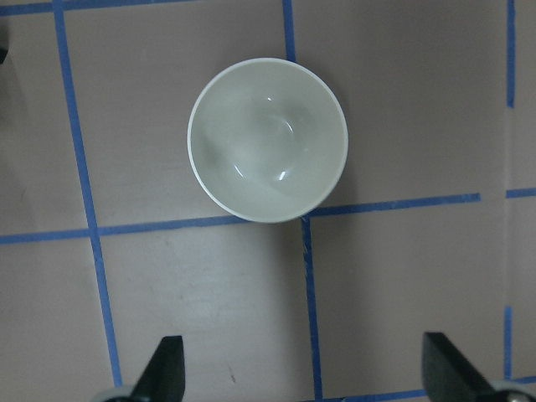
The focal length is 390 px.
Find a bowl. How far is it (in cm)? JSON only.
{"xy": [269, 131], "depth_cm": 42.9}
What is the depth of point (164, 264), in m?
0.444
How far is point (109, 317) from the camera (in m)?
0.452
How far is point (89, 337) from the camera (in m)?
0.454
